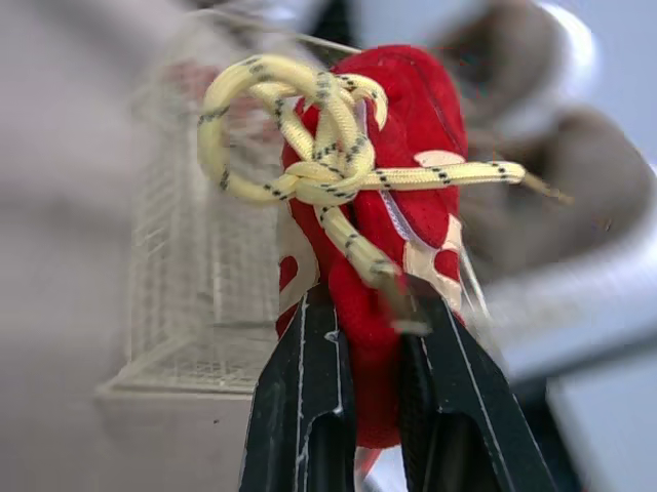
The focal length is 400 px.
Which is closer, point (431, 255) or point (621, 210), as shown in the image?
point (431, 255)

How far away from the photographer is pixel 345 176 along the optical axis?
7.3 centimetres

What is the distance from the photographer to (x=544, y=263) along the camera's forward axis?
0.22 meters

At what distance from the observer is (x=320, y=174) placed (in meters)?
0.07

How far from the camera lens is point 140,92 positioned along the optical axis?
341mm

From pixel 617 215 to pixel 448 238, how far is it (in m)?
0.16

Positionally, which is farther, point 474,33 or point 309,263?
point 474,33

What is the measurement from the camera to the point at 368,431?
0.242 feet

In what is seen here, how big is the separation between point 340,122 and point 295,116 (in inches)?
0.43

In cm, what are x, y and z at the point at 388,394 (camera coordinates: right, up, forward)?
(1.1, -2.5, 7.1)

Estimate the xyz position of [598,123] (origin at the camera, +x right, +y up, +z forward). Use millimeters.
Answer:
(142, 68, 204)

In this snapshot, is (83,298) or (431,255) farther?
(83,298)

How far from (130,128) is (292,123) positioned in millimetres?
291

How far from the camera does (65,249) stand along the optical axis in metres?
0.23

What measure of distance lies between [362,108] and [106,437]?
0.21 m

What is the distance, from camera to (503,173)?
10.0cm

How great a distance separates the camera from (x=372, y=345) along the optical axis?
67mm

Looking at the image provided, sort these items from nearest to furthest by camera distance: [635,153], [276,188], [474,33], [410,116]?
1. [276,188]
2. [410,116]
3. [635,153]
4. [474,33]

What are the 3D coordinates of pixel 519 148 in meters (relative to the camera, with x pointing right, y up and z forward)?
(0.121, 0.066, 0.247)

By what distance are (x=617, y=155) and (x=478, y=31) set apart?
0.457ft

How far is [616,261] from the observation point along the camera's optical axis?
0.21 meters

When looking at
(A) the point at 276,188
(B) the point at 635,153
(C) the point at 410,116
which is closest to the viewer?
(A) the point at 276,188

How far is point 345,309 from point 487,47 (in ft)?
0.91
